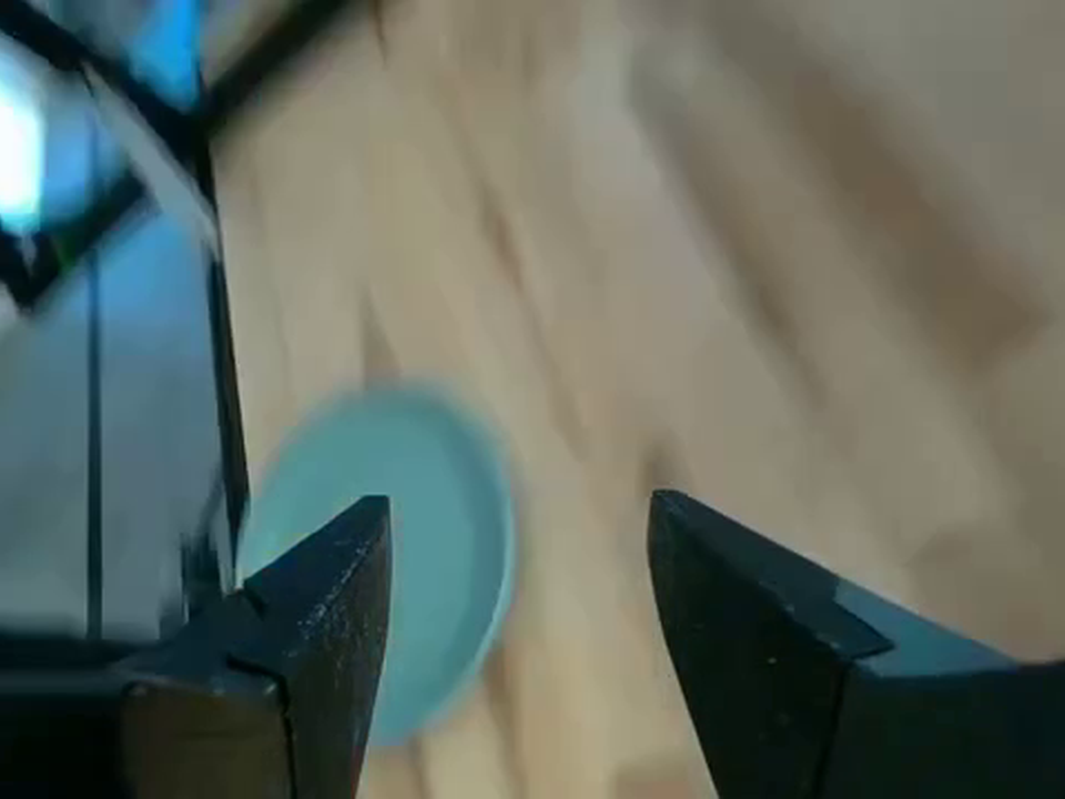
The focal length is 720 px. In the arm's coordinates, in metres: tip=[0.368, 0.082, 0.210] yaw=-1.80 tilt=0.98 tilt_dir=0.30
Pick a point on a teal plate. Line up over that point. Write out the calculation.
Teal plate: pixel (418, 544)
Going straight down, the gripper lands at: (823, 649)
Offset right in the picture ≈ -0.183 m
Offset up in the picture ≈ 0.063 m
Picture right, in the arm's axes = (cos(yaw), sin(yaw)) = (cos(-1.80), sin(-1.80)) = (-0.227, -0.974)
Picture up, in the arm's axes = (-sin(yaw), cos(yaw)) = (0.974, -0.227)
Move = offset right · picture right + offset up · picture up = -0.183 · (-0.227, -0.974) + 0.063 · (0.974, -0.227) = (0.103, 0.164) m
Target = tip + move = (0.368, 0.082) + (0.103, 0.164) = (0.471, 0.246) m
Distance to move = √(0.103² + 0.164²) = 0.194 m
Lined up already (within 0.02 m)? 0.194 ≥ 0.02, so no
